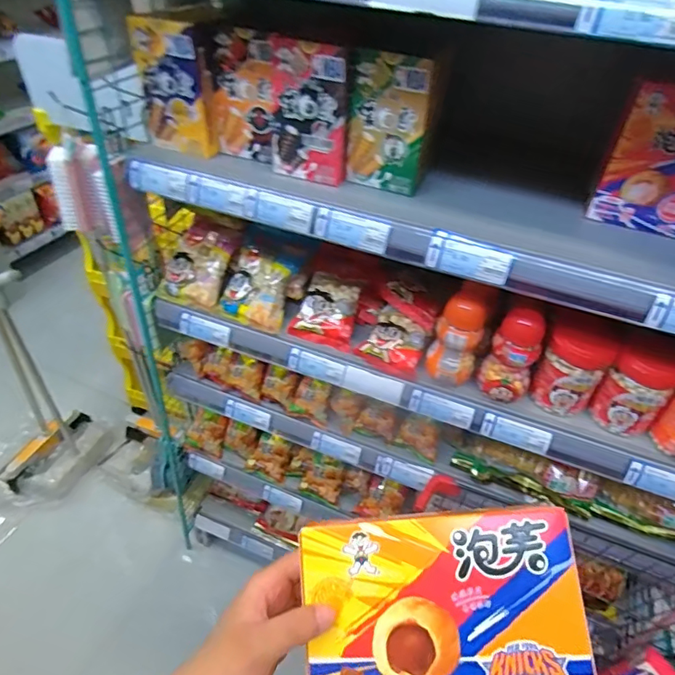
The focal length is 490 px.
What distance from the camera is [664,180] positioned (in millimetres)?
579

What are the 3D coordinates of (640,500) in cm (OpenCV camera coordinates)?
(48.9, 26.3, 79.4)

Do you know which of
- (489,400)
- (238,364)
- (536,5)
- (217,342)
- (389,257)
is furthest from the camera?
(238,364)

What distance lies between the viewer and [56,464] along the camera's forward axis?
160.0 centimetres

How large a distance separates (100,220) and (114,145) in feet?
0.476

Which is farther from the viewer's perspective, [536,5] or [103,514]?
[103,514]

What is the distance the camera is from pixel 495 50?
0.877 m

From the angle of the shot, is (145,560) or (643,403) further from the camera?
(145,560)

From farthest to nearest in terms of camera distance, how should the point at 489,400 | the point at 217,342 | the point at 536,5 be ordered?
the point at 217,342 > the point at 489,400 > the point at 536,5

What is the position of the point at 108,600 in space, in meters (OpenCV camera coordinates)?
(-0.764, 0.879, 1.640)

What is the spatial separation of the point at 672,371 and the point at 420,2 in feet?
1.715

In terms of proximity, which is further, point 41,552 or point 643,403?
point 41,552

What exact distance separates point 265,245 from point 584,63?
64.3 centimetres

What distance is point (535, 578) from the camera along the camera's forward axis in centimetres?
28.6

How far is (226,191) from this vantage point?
646 mm

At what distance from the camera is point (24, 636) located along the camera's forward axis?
1.537 meters

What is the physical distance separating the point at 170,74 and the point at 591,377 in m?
0.682

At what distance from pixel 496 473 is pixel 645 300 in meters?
0.404

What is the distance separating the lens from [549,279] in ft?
1.827

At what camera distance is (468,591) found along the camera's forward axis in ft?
0.941

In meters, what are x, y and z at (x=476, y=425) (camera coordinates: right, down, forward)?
(0.204, 0.129, 0.721)

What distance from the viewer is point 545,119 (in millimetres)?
936

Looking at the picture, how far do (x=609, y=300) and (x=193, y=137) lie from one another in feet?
1.864
